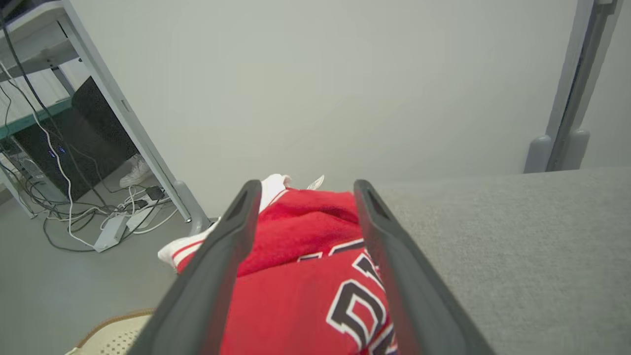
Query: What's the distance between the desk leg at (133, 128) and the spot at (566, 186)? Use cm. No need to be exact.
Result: 89 cm.
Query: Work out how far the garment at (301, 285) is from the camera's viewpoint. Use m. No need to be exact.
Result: 0.13 m.
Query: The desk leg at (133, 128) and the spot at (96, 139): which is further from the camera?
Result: The spot at (96, 139).
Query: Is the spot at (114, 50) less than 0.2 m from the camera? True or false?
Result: False.
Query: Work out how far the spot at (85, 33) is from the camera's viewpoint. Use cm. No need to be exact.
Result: 53 cm.
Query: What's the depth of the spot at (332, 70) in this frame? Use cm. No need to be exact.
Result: 50 cm.
